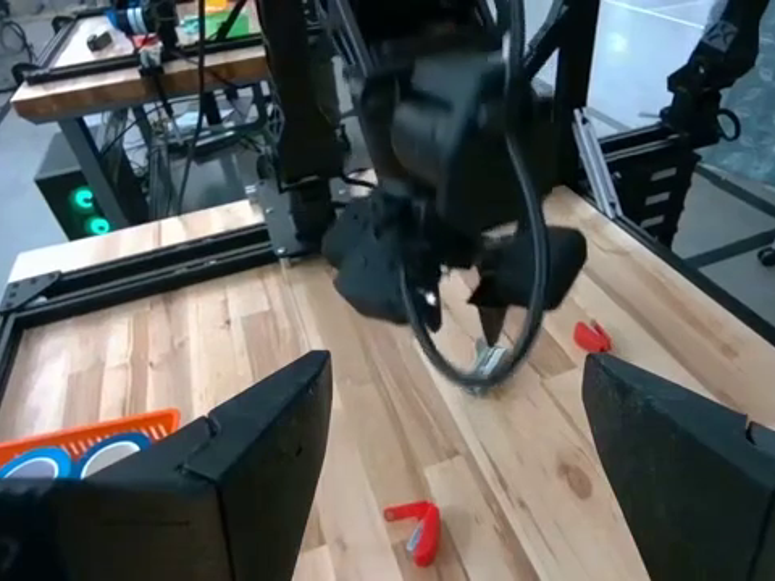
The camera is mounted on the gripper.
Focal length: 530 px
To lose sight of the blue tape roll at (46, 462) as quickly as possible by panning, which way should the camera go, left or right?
right
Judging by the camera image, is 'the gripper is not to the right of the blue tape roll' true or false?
false
